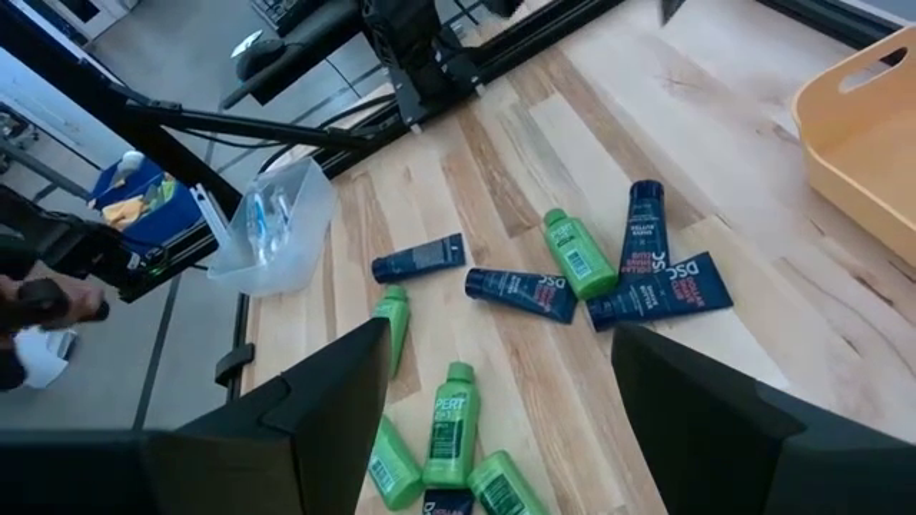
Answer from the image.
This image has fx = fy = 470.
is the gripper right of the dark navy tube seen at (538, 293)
no
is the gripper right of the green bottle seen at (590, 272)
no
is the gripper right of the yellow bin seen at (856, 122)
no
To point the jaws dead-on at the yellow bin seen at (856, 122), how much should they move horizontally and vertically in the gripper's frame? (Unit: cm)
Shift 29.7 centimetres right and 3.0 centimetres up.
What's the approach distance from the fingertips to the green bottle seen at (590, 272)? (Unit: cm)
Roughly 26.7 centimetres.
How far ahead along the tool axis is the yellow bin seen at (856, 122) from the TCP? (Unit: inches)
That'd be 10.9 inches.
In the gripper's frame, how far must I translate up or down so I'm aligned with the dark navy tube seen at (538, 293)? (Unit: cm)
Shift 11.9 centimetres down.
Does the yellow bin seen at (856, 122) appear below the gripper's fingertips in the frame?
No.
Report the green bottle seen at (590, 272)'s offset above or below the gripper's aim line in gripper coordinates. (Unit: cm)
Move the gripper 9.2 centimetres down.
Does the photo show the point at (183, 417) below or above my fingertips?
The point at (183, 417) appears below the fingertips in the photo.
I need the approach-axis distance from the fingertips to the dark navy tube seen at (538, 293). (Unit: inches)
11.1 inches from the fingertips.
